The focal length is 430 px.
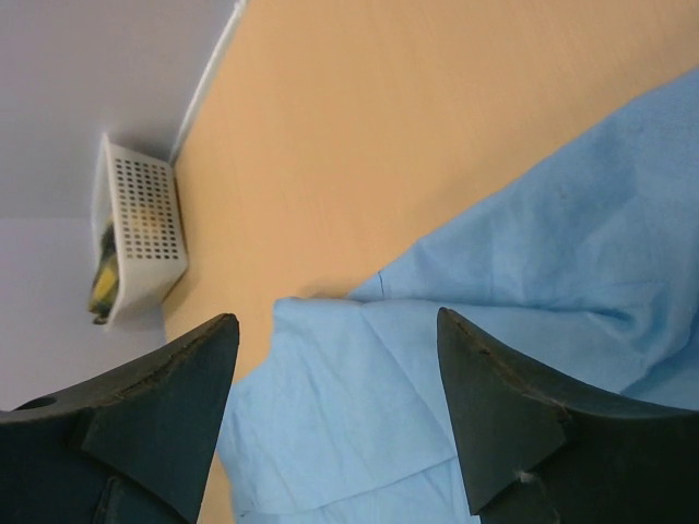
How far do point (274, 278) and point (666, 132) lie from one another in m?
0.350

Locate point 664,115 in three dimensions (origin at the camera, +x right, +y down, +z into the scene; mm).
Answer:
(103, -50, 141)

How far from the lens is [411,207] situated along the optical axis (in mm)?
268

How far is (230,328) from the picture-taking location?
0.139 meters

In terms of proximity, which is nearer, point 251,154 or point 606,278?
point 606,278

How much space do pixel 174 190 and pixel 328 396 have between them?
1.674ft

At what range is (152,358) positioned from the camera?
0.328ft

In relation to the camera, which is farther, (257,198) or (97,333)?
(97,333)

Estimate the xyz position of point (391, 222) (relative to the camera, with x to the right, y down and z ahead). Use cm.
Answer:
(2.6, -2.8, 28.3)

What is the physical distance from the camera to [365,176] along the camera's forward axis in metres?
0.304

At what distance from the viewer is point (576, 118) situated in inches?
7.15

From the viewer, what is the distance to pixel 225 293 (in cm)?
55.9

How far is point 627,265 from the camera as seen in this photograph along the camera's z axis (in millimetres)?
154

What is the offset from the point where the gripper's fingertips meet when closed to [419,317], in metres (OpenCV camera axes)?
(0.042, 0.009, 0.083)

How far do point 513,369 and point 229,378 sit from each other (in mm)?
88

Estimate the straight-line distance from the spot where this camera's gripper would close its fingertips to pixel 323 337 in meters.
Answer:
0.168

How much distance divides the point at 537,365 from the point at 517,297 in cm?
10.5

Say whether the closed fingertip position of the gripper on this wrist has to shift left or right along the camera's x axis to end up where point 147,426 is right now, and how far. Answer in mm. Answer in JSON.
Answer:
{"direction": "left", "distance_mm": 35}

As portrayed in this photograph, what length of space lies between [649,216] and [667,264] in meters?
0.018

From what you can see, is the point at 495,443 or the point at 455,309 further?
the point at 455,309

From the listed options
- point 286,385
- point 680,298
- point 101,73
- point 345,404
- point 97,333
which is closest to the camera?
point 680,298

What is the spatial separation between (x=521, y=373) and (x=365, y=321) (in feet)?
0.598

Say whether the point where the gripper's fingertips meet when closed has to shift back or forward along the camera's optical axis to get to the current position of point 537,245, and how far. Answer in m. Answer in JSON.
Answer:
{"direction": "forward", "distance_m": 0.038}

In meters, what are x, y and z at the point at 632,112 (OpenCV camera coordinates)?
(0.098, -0.053, 0.149)

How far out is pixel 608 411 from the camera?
2.46 inches

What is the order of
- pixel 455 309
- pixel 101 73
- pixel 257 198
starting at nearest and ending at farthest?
pixel 455 309 → pixel 257 198 → pixel 101 73

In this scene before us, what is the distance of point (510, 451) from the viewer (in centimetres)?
8.1
